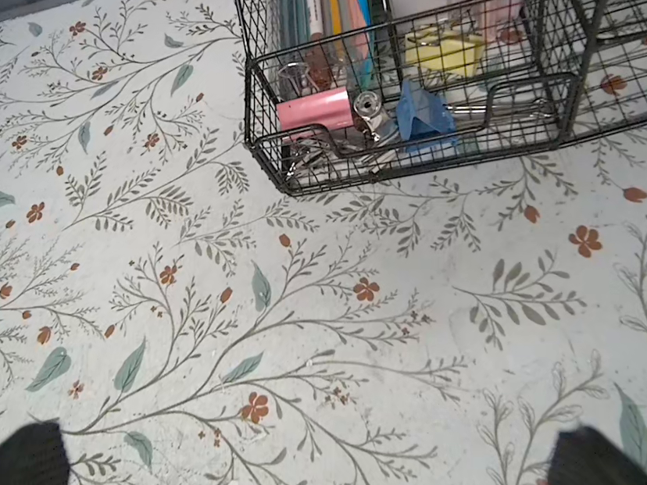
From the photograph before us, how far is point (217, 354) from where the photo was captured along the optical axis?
1.109 feet

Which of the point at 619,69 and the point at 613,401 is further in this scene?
the point at 619,69

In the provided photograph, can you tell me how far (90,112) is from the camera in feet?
1.461

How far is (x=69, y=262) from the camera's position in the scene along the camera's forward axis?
0.392 m

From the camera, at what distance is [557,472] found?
10.5cm

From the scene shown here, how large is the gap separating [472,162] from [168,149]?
0.230m

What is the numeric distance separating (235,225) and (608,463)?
303mm

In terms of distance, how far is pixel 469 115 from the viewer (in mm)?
350

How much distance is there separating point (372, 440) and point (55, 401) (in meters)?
0.206

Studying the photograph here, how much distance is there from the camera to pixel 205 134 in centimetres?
40.3

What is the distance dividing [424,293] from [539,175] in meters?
0.099

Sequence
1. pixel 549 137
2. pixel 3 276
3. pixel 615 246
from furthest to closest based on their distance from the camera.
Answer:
pixel 3 276 → pixel 549 137 → pixel 615 246

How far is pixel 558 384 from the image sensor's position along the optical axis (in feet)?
0.936

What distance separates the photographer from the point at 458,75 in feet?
1.173

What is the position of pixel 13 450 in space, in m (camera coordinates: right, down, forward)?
(-0.049, 0.030, 0.088)

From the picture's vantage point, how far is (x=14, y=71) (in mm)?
492

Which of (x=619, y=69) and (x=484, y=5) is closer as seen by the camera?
(x=484, y=5)

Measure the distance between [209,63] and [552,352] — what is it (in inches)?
12.74

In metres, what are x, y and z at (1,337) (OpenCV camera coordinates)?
(-0.229, 0.060, 0.383)

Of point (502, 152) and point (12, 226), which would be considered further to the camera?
point (12, 226)

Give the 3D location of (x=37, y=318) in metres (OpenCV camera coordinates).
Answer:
(-0.203, 0.047, 0.381)

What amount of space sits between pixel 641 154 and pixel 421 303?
15.6cm

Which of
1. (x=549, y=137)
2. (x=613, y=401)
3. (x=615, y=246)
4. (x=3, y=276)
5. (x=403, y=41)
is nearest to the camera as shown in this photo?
(x=613, y=401)
